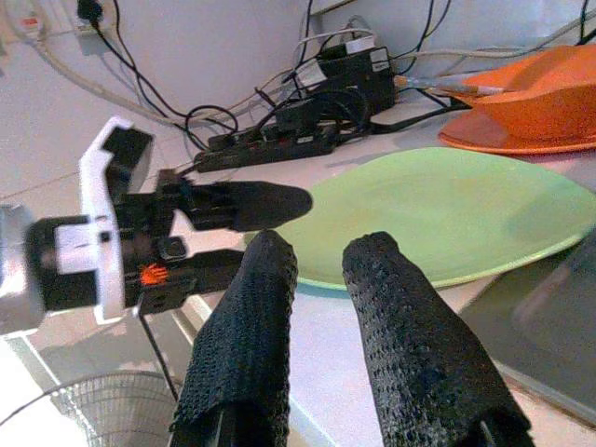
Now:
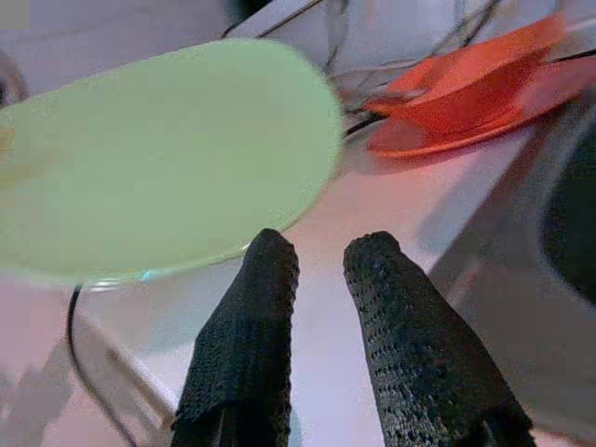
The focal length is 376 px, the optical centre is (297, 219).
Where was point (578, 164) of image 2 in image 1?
out of view
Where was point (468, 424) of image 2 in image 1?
on the gripper
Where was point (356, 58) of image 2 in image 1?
[451, 38]
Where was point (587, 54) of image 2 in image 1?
out of view
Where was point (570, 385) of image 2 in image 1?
out of view
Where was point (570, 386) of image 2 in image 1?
out of view
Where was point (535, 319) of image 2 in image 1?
out of view
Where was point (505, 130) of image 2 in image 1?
out of view
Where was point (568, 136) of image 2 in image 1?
out of view
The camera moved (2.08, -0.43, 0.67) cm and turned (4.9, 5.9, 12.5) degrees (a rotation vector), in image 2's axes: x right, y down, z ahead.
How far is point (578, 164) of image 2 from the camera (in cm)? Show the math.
Same point in image 1: out of view, so can't triangulate
Depth ≈ 27.0 cm
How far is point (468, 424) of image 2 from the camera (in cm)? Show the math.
Same point in image 1: it moves with the camera, so can't triangulate
Depth ≈ 5.1 cm
